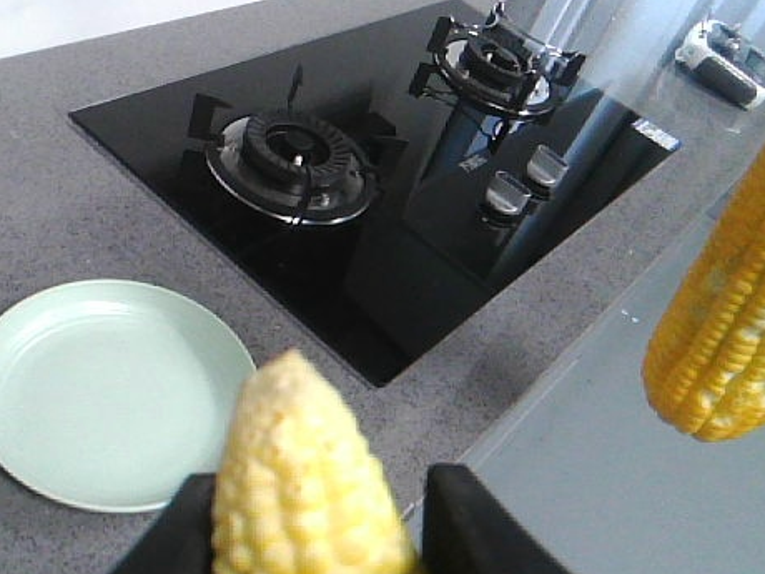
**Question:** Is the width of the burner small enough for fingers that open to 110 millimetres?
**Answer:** No.

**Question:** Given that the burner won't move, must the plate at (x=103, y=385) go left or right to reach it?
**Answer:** Right.

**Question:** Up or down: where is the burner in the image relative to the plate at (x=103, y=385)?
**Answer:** Up.

